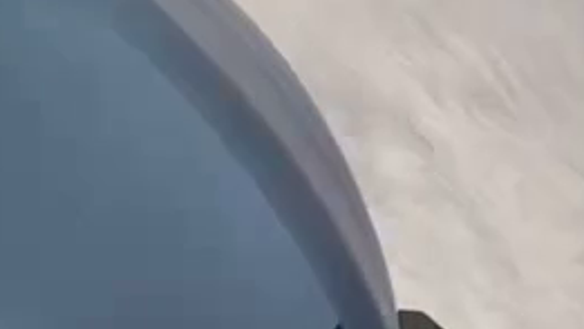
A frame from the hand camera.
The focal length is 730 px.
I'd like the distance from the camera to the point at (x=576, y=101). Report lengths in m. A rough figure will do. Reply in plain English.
The point at (x=576, y=101) sits about 0.22 metres away.
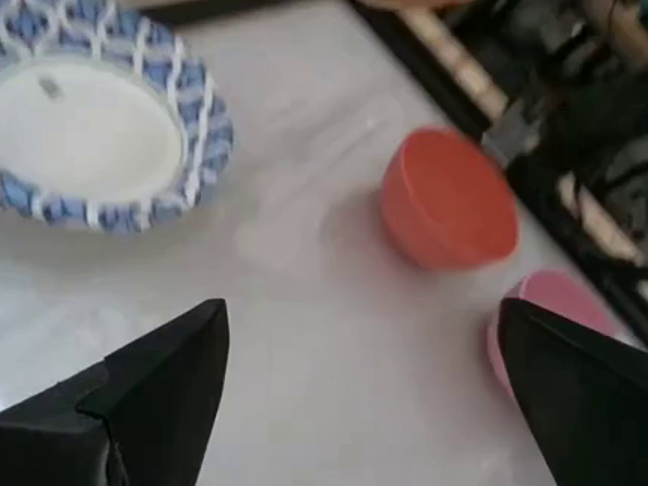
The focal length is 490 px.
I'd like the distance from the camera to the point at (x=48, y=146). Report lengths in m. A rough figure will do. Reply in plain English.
The point at (x=48, y=146) sits about 0.34 metres away.
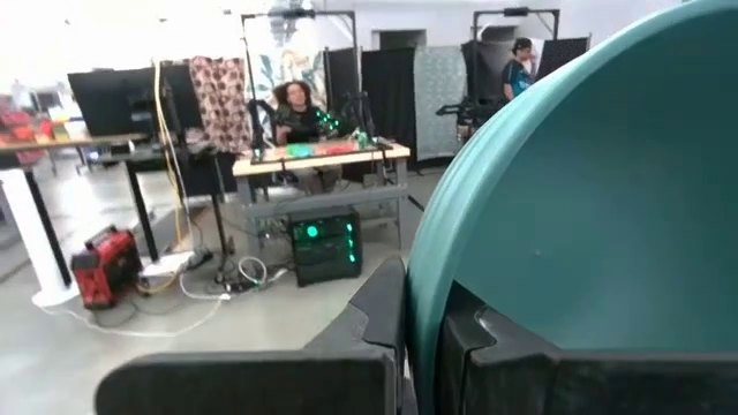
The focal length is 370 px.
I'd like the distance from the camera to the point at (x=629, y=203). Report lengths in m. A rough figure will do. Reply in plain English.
The point at (x=629, y=203) sits about 0.14 metres away.
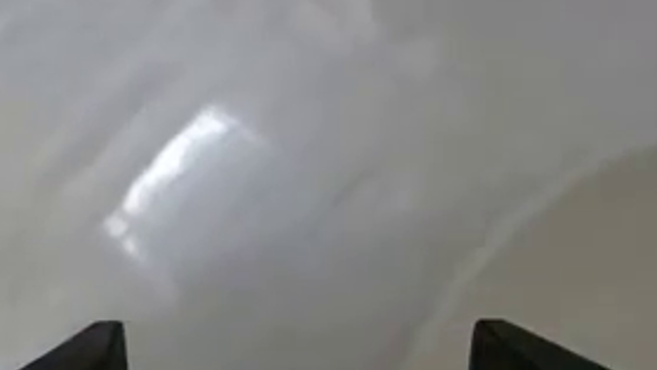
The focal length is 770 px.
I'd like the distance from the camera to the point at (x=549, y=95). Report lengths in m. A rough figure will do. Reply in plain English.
The point at (x=549, y=95) sits about 0.24 metres away.
